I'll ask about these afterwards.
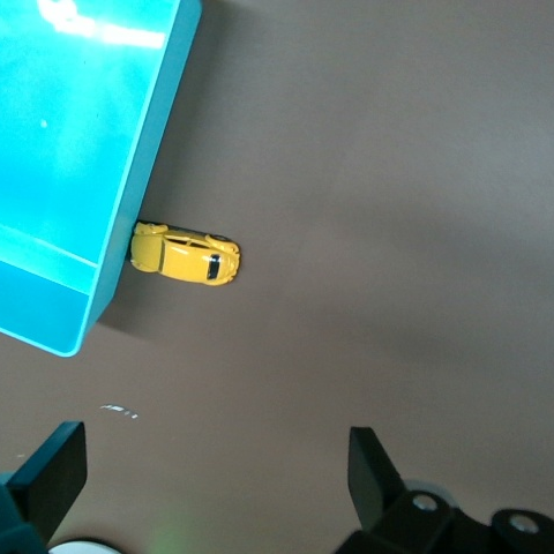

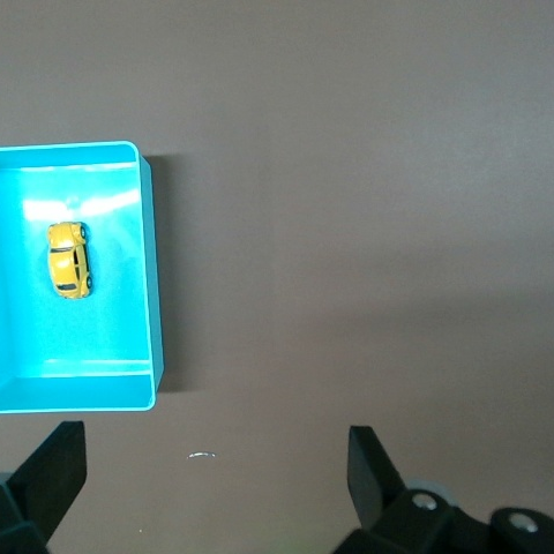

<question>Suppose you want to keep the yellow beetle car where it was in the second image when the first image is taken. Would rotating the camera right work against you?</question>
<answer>No.</answer>
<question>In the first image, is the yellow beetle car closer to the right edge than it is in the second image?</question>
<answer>Yes.</answer>
